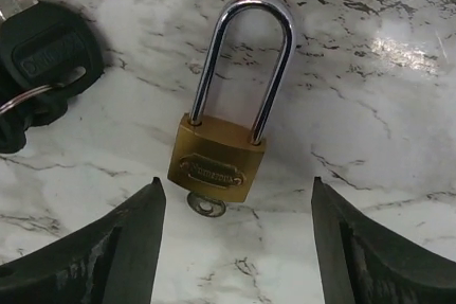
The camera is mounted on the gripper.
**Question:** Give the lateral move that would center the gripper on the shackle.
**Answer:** Right 0.008 m

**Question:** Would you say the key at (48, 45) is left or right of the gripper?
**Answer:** Left

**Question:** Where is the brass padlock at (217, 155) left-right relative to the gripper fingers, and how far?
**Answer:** Left 0.006 m

